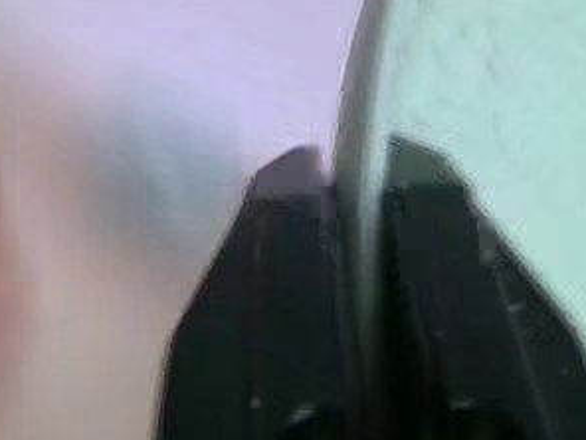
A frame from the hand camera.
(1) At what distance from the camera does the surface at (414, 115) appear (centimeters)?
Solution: ~12.0 centimeters.
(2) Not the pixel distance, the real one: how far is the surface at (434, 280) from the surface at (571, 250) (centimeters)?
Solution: ~7.3 centimeters.
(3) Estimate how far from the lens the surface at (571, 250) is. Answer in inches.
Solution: ~5.3 inches.
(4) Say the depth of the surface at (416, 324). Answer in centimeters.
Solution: ~6.8 centimeters.
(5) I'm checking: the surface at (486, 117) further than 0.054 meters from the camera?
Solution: Yep.
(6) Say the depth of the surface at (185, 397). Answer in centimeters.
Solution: ~6.4 centimeters.
